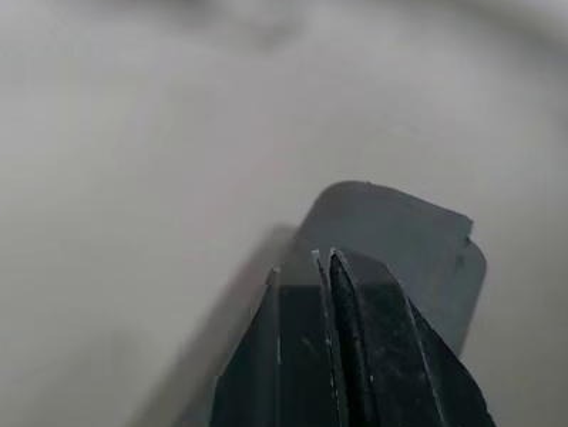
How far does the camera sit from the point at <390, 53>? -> 28.7 centimeters
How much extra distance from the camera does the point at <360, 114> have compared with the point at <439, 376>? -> 18.7 centimeters
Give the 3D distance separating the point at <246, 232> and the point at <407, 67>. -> 13.6 centimeters
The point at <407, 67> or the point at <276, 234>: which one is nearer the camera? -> the point at <276, 234>
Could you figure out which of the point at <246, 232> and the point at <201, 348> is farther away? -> the point at <246, 232>
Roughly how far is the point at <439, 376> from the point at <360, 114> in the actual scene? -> 19.8 centimeters
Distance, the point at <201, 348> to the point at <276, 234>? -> 5.0 centimeters
